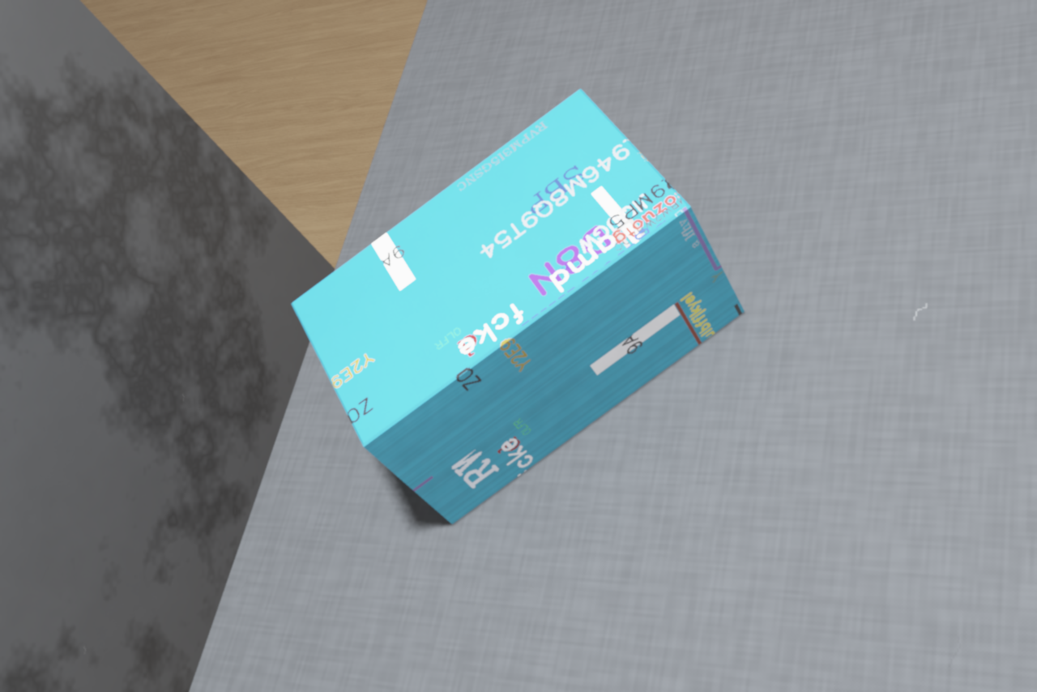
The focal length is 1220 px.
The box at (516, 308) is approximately 5.2 inches in width.
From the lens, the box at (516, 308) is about 16.1 inches away.
